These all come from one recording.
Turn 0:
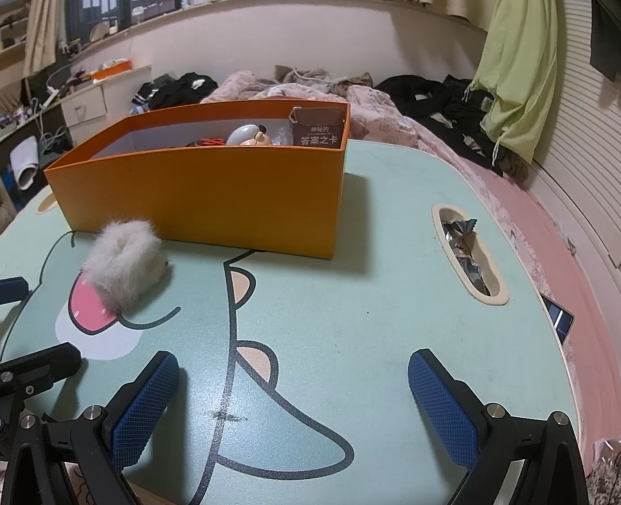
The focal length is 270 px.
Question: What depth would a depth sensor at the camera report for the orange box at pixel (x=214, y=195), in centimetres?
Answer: Close to 15.1 centimeters.

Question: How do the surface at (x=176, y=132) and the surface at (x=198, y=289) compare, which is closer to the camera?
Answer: That's the surface at (x=198, y=289).

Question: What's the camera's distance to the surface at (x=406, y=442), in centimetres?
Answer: 9.2 centimeters or so.

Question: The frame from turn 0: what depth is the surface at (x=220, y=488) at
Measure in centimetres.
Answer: Approximately 7.4 centimeters.

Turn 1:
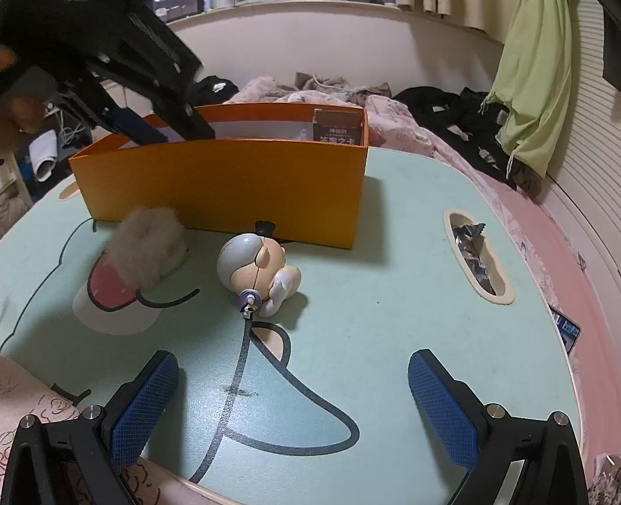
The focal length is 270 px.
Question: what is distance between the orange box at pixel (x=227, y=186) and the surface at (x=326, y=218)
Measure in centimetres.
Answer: Roughly 7.0 centimeters in a straight line.

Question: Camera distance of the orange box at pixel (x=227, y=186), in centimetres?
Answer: Maybe 17.5 centimeters.

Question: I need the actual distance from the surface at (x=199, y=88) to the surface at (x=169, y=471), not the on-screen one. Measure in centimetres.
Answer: Around 141.3 centimeters.

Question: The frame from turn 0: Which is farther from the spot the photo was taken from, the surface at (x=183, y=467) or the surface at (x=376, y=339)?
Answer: It's the surface at (x=376, y=339).

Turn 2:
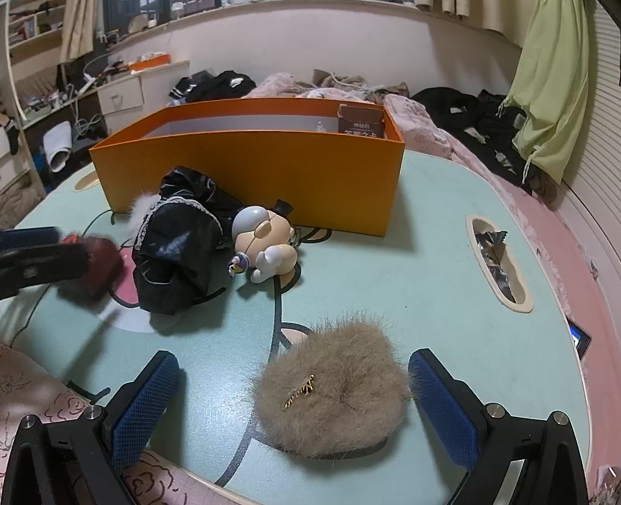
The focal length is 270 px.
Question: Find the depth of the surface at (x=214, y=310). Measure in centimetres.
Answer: 14.0 centimeters from the camera.

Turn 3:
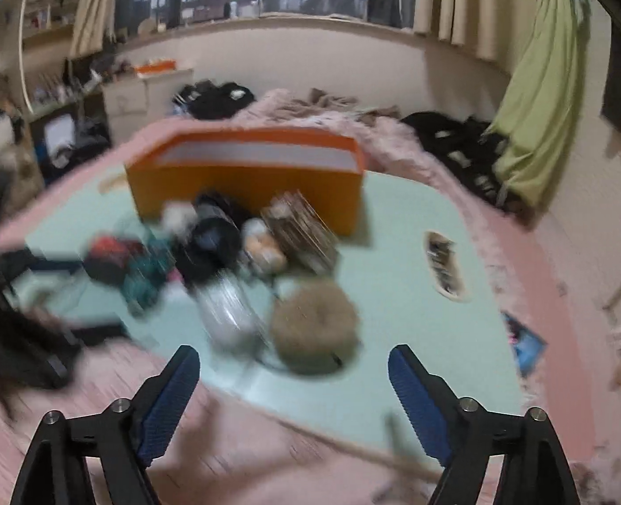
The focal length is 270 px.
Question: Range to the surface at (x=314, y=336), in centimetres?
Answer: Roughly 15.0 centimeters.

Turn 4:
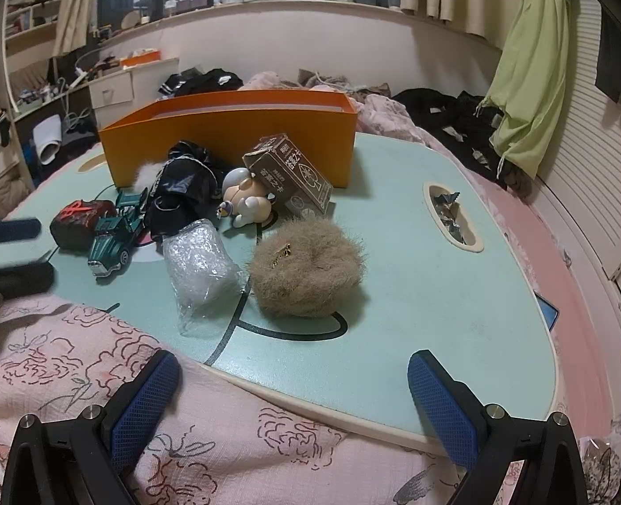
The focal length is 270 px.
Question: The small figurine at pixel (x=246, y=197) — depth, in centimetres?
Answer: Looks like 18.5 centimeters.

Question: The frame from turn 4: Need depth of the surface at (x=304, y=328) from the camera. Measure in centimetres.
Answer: 13.6 centimeters.

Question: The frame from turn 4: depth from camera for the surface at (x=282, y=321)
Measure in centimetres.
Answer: Maybe 13.8 centimeters.

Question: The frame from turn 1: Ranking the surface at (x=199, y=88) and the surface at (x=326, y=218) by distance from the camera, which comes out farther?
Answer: It's the surface at (x=199, y=88).

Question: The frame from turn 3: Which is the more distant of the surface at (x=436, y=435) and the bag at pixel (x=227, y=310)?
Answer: The farther one is the bag at pixel (x=227, y=310).

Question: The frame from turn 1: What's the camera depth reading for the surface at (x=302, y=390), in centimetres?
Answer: I'd say 11.5 centimeters.

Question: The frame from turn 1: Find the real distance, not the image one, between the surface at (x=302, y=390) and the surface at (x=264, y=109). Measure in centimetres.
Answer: Around 26.5 centimeters, point to point.

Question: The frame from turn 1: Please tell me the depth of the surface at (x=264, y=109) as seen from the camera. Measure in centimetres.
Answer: Estimated at 26.0 centimeters.

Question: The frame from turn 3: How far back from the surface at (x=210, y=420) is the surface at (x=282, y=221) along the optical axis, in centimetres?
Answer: That's about 8.8 centimeters.

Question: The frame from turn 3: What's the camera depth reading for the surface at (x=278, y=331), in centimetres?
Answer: It's roughly 15.1 centimeters from the lens.

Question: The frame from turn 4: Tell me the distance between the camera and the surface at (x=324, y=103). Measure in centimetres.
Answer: Somewhere near 31.7 centimeters.

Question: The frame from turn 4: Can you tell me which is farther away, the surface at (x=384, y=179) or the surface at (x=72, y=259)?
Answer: My answer is the surface at (x=384, y=179).

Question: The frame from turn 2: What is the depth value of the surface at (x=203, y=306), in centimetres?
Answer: The depth is 14.2 centimeters.

